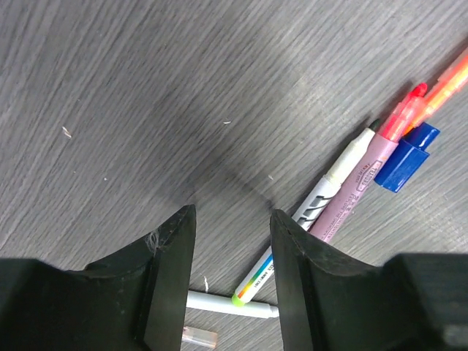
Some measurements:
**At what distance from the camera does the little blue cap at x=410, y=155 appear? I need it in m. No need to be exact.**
0.13

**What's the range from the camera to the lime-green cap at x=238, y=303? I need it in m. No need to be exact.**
0.18

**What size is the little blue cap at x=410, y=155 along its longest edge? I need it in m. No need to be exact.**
0.03

